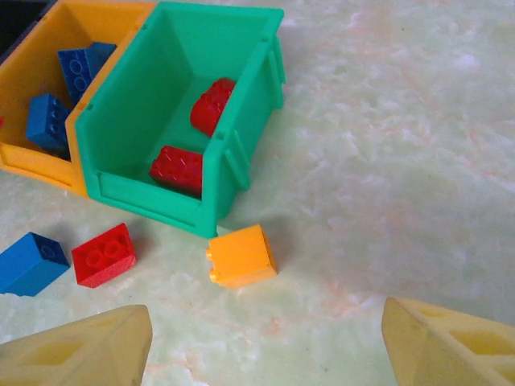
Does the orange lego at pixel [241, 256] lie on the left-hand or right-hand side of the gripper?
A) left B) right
A)

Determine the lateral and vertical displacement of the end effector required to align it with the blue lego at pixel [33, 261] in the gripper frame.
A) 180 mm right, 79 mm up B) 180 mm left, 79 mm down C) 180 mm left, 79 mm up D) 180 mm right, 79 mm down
B)

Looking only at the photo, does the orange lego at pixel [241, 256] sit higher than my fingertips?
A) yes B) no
A)

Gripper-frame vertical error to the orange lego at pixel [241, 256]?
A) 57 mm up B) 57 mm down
B)

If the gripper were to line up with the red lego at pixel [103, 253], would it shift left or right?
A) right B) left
B)

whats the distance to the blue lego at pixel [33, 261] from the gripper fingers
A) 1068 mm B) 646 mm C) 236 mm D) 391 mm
C)

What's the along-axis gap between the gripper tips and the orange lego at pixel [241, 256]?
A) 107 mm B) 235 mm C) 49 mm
A)

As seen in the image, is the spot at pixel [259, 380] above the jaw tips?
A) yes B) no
B)

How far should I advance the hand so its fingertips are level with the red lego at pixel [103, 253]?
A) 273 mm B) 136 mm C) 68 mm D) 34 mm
B)

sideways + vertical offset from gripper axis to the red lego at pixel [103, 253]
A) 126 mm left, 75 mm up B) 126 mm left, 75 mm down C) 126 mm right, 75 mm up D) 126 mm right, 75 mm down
B)

